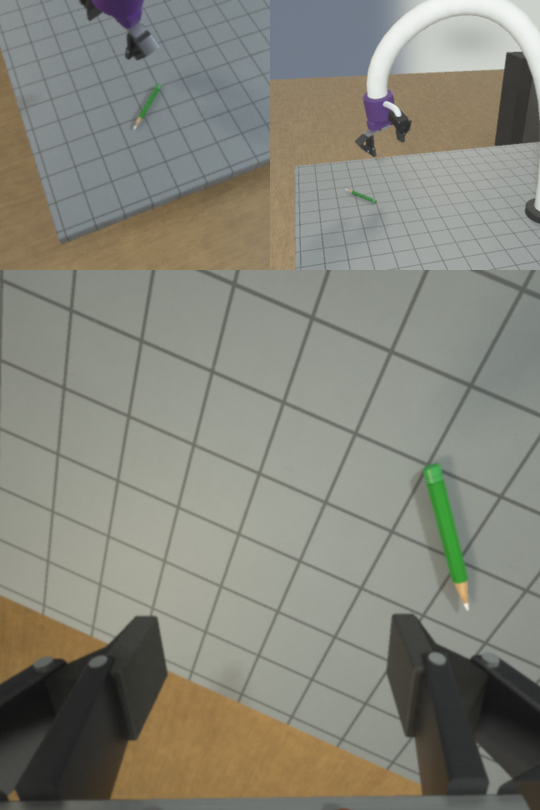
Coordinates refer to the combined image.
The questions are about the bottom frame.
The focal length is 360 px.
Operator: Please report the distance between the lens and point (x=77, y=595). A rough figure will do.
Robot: 0.32 metres
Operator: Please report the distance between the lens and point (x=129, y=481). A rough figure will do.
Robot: 0.27 metres
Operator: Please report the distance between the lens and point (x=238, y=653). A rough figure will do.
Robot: 0.30 metres
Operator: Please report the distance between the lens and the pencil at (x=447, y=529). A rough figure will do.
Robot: 0.21 metres
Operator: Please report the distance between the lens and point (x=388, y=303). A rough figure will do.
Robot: 0.18 metres
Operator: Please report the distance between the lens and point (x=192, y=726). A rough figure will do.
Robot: 1.75 metres
